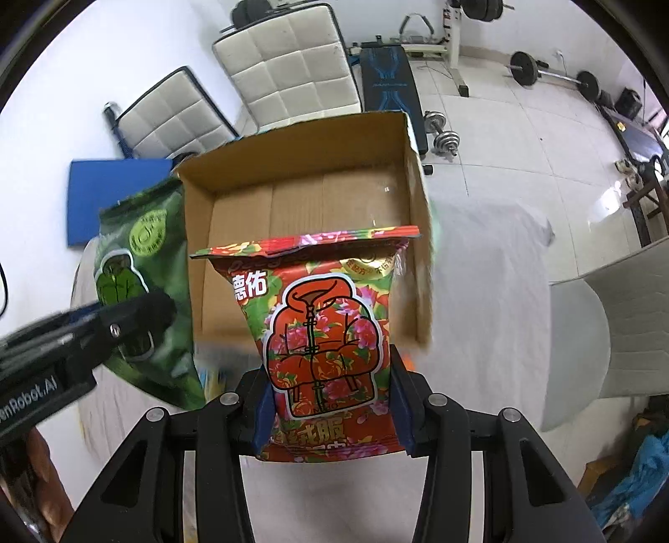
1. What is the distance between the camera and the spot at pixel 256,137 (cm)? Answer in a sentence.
The spot at pixel 256,137 lies at roughly 26.0 centimeters from the camera.
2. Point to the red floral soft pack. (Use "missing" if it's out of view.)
322,334
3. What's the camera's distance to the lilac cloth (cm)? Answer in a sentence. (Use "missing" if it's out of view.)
missing
